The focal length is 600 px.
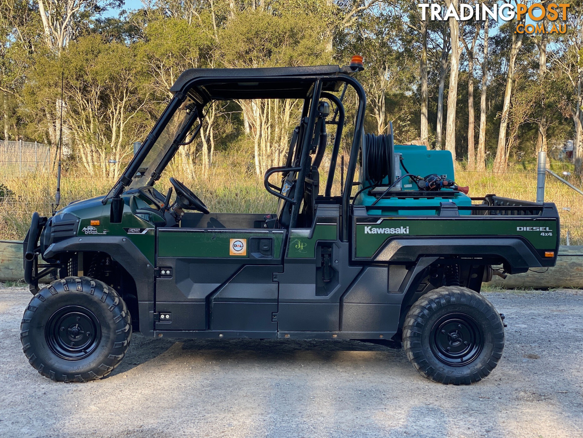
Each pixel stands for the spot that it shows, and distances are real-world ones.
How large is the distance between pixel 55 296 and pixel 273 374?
1744 mm

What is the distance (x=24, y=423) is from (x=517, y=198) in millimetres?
10948

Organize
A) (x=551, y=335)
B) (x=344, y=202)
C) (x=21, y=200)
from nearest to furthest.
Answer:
(x=344, y=202) < (x=551, y=335) < (x=21, y=200)

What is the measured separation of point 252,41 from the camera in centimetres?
2011

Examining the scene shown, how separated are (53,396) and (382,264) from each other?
2541 millimetres

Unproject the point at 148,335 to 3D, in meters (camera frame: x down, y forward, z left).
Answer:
(0.88, 4.50, 1.08)

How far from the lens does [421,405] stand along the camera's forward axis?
4.04 m

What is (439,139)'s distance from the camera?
35997 millimetres

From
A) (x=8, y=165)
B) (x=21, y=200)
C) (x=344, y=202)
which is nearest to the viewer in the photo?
(x=344, y=202)

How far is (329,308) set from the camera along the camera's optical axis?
4.49 meters

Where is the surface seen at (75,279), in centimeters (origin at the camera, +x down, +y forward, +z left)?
(45, 444, 162)

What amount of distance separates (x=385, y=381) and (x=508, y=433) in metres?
1.11

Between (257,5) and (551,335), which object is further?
(257,5)

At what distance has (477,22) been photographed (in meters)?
36.2

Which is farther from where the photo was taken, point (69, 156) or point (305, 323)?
point (69, 156)

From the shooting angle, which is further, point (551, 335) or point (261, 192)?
point (261, 192)

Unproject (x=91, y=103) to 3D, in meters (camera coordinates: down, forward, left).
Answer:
(-4.53, 23.40, 7.89)

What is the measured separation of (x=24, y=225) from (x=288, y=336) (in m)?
6.39

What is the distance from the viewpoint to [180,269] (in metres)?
4.48

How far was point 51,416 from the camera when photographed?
3.78 metres

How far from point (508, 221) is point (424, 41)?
3312cm

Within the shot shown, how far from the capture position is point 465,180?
1441 centimetres

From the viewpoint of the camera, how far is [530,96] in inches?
1218
